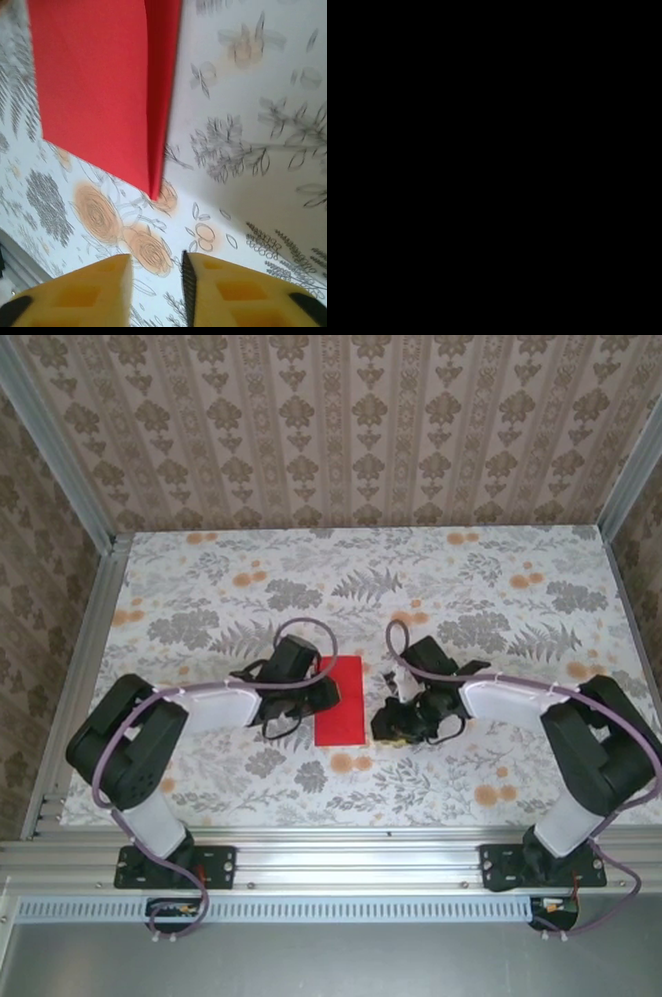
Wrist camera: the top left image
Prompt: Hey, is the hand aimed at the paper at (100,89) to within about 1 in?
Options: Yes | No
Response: No

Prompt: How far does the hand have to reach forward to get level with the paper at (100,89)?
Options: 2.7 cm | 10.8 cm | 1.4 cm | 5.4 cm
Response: 5.4 cm

